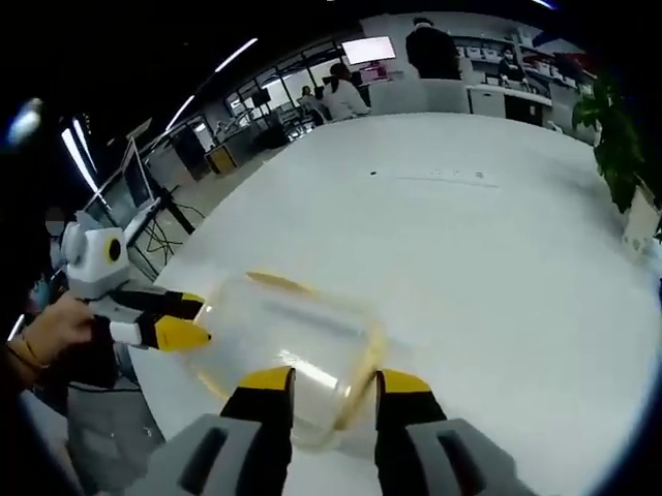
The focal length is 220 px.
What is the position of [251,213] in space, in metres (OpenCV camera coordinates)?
(-0.185, -0.117, 0.467)

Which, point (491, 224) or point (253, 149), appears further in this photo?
point (253, 149)

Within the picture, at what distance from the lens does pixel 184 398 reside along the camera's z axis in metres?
0.20

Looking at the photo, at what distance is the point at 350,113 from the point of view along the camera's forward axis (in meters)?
1.64

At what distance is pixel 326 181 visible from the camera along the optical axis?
1.464ft

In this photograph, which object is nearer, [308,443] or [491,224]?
[308,443]

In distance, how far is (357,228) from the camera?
1.002 feet

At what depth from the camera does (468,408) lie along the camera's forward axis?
0.396ft

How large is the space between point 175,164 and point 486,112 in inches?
238.95

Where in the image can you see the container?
(284, 324)

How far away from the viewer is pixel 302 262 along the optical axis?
29.6 centimetres

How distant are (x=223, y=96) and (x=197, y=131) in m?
1.24

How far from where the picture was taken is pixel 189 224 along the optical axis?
738 millimetres

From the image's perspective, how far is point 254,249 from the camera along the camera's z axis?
0.36 meters

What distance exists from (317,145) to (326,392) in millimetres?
762

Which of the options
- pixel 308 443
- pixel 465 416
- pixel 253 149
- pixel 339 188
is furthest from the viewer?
pixel 253 149

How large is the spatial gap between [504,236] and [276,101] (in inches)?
215.51

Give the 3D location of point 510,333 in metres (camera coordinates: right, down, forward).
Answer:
(0.165, 0.064, 0.144)
